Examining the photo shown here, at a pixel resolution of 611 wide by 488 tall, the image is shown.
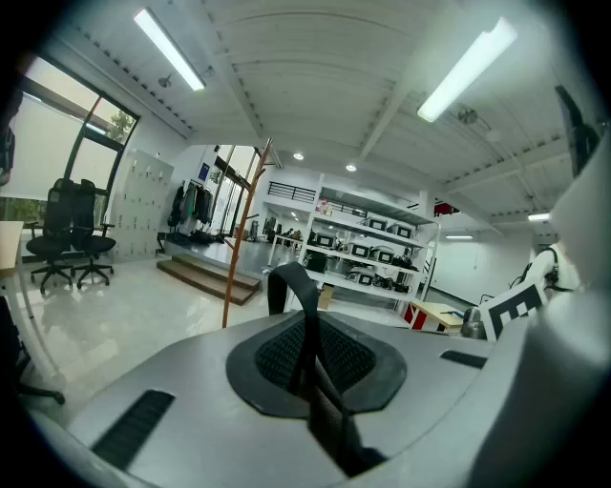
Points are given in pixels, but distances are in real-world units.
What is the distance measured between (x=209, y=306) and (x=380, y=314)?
2.49 m

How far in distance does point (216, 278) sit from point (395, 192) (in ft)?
24.20

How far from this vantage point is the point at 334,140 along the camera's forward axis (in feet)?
6.98

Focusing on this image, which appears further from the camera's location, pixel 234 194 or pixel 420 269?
pixel 234 194

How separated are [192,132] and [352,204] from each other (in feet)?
12.49

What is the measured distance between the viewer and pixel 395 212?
76.36 inches

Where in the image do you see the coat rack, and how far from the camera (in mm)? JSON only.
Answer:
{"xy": [235, 254], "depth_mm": 848}

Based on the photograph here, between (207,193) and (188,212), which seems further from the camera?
(207,193)

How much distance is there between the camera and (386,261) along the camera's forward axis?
1.91 m

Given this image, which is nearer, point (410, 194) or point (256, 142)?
point (256, 142)

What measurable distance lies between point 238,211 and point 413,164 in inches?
252.83

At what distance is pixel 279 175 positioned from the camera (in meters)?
7.77

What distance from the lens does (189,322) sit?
1.12 m

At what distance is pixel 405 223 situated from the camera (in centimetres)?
182.9

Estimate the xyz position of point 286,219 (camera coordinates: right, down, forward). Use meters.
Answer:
(-1.292, -1.443, 8.862)

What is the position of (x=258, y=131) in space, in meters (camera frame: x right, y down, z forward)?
(-0.861, -1.956, 2.071)

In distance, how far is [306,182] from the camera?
7728mm

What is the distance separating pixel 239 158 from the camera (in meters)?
4.93
